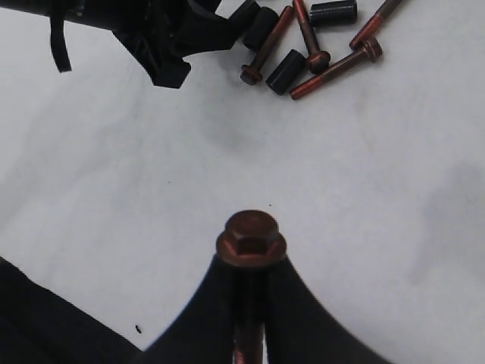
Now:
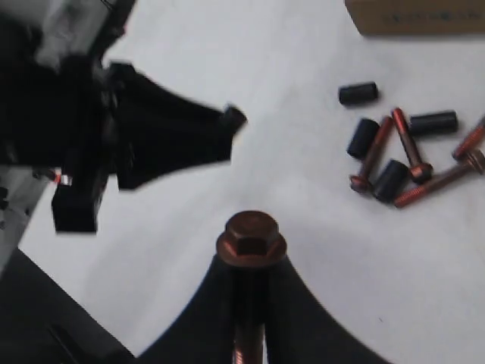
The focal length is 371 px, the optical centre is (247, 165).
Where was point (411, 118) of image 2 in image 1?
[312, 7]
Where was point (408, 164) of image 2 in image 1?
[306, 55]
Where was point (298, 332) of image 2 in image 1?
on the gripper
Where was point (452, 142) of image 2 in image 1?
[350, 32]
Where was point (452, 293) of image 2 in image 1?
[340, 178]
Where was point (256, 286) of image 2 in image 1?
on the gripper
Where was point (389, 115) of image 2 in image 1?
[290, 5]
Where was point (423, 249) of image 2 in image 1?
[316, 139]
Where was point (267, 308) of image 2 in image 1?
on the gripper
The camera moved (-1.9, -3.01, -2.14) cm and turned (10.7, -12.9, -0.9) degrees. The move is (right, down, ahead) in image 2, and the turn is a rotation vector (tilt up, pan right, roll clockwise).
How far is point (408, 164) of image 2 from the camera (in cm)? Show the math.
Same point in image 1: (306, 55)
Lens distortion: small
With the camera's turn undone = (306, 55) rotated by (-10.7, 12.9, 0.9) degrees = (394, 125)
Shift in y = 125 − 164 = -39 px
Pixels from centre = 125 − 165 = -40 px
Depth = (focal length × move down − pixels from centre × move ahead) ÷ shift = (371 × (-3.01) − (-40) × (-2.14)) ÷ (-39) = (-1116.71 − 85.6) ÷ (-39) = -1202.31 ÷ (-39) = 30.8 cm
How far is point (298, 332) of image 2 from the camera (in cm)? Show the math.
Same point in image 1: it moves with the camera, so can't triangulate
Estimated depth ≈ 7.4 cm
